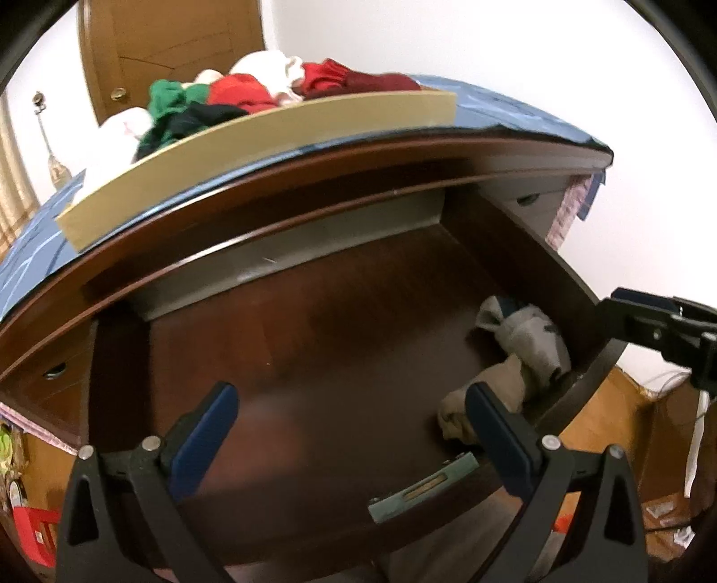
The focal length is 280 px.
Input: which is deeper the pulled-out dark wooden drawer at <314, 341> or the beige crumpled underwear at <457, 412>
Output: Given the pulled-out dark wooden drawer at <314, 341> and the beige crumpled underwear at <457, 412>, the farther one from the lens is the pulled-out dark wooden drawer.
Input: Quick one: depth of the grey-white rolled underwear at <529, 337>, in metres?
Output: The depth of the grey-white rolled underwear at <529, 337> is 0.190 metres.
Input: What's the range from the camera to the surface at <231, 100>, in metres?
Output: From where the picture was taken, the surface at <231, 100> is about 0.149 metres away.
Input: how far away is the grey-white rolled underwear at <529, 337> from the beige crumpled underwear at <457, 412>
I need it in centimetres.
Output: Measured in 3D, the distance from the beige crumpled underwear at <457, 412> to the grey-white rolled underwear at <529, 337> is 9.1 centimetres.
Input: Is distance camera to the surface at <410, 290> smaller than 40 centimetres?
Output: Yes
